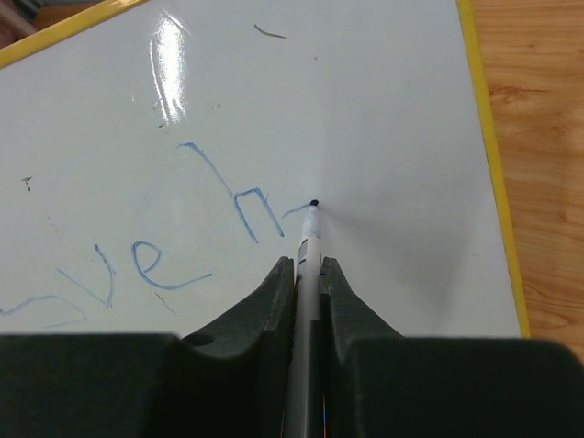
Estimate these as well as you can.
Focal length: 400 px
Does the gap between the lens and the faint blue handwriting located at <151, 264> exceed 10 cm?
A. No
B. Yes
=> B. Yes
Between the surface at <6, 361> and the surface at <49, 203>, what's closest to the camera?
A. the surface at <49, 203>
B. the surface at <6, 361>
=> B. the surface at <6, 361>
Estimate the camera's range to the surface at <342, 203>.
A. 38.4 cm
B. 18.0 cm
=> B. 18.0 cm
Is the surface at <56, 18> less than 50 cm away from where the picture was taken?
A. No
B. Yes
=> A. No
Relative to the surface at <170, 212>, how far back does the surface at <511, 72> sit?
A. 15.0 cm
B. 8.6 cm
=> A. 15.0 cm
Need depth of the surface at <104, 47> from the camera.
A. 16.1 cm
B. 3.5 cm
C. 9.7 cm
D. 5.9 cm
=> A. 16.1 cm
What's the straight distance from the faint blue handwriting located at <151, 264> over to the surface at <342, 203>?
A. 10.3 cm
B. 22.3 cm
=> A. 10.3 cm
